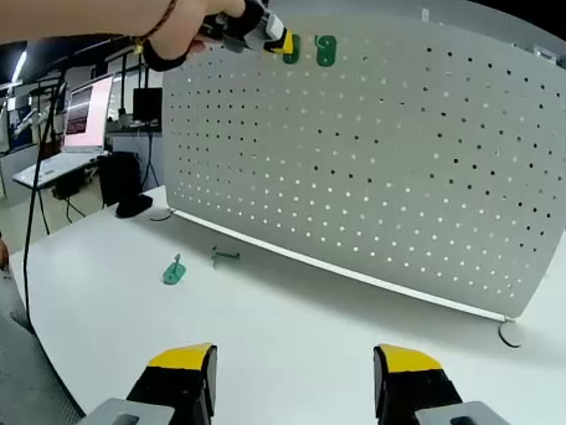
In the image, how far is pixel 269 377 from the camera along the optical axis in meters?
0.22

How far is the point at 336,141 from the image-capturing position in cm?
32.9

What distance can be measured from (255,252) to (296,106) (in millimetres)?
241

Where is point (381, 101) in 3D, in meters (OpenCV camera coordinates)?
(0.119, -0.137, 0.285)

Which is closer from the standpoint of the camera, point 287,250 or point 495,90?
point 495,90

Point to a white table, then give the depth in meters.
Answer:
[288, 316], 0.305 meters

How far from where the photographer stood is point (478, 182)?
252 mm

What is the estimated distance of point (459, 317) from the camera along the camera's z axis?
0.960 feet

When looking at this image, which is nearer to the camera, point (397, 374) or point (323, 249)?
point (397, 374)

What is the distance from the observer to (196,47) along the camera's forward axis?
0.745 feet

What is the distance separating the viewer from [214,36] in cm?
22.9

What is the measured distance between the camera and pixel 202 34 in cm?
22.2

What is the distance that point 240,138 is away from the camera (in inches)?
15.86

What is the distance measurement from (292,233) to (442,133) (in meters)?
0.26

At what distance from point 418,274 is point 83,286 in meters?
0.50

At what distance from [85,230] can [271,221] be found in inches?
16.46

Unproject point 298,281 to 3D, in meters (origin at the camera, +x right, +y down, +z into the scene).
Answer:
(0.022, 0.100, 0.371)

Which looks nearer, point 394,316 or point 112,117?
point 394,316
